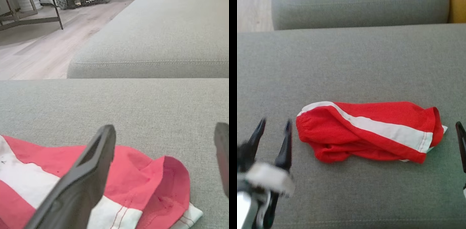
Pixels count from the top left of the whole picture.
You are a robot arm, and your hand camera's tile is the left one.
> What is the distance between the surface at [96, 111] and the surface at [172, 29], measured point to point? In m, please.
0.471 metres.
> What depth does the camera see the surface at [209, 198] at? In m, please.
0.230 metres.
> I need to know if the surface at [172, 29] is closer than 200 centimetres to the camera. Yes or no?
Yes.
